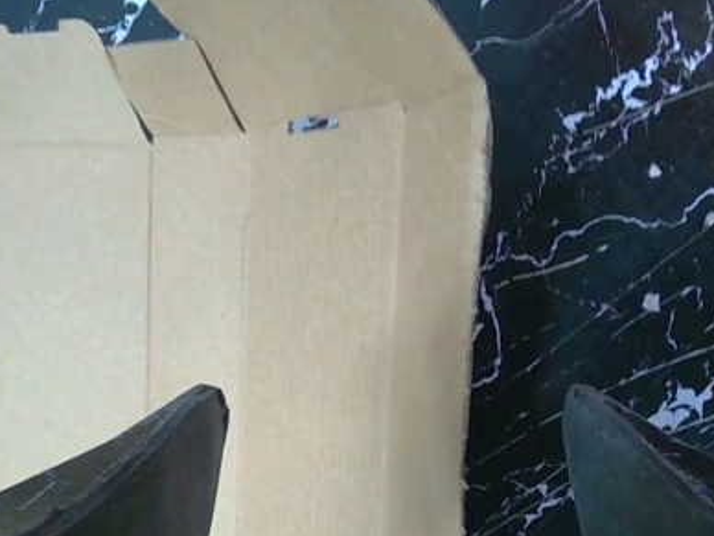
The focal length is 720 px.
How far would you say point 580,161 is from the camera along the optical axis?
27.0 centimetres

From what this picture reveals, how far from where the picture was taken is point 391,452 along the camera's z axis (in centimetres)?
20.3

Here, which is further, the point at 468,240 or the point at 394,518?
the point at 394,518

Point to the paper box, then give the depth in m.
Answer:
[177, 288], 0.284 m

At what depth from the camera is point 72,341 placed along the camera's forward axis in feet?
1.017

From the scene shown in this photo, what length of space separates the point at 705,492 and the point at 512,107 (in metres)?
0.221

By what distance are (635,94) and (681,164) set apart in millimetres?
33

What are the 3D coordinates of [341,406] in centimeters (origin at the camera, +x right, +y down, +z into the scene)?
(-0.5, 4.3, 22.2)

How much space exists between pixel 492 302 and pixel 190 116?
13.0cm

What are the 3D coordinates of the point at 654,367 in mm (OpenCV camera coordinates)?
(104, 35, 243)

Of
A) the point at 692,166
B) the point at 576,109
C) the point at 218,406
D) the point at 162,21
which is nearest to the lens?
the point at 218,406

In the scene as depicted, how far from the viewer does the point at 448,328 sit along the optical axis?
0.172 metres

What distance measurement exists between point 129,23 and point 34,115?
0.087 metres

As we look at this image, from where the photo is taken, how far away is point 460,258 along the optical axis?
16.5 cm

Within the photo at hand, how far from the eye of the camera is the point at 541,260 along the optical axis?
26.7cm

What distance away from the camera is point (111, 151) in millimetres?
294

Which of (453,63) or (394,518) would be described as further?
(394,518)

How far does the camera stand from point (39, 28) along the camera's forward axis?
0.394 m
